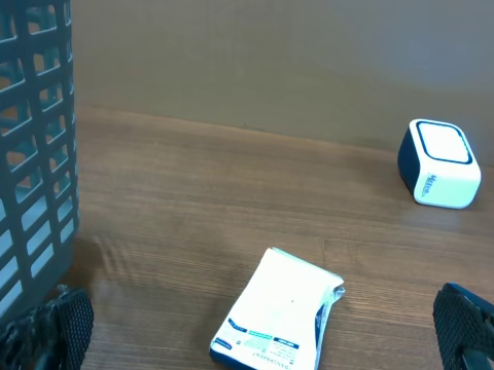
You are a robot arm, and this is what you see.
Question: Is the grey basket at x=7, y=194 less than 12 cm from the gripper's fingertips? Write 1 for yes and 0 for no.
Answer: 0

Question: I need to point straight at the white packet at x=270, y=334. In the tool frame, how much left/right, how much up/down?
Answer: right by 0.4 cm, down by 13.8 cm

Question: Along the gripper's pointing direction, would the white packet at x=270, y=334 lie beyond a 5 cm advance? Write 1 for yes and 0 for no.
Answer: 1

